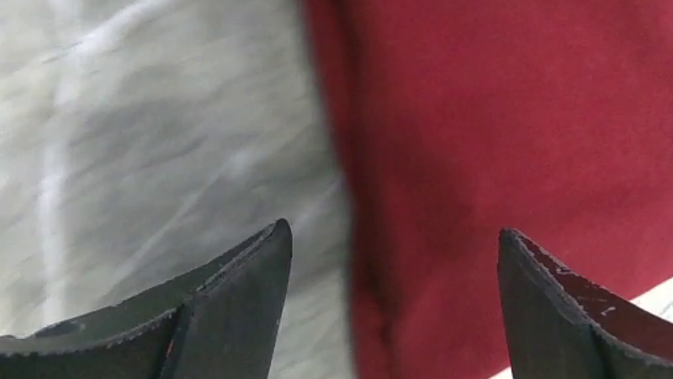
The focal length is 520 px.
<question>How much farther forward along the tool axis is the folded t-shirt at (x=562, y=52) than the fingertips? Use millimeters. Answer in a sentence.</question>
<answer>In the gripper's forward direction, the gap from the tips to the folded t-shirt at (x=562, y=52) measures 73 millimeters.</answer>
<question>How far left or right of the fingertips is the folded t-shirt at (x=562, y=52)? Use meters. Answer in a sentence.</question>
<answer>Seen from the wrist camera, the folded t-shirt at (x=562, y=52) is offset from the fingertips by 0.06 meters right.</answer>
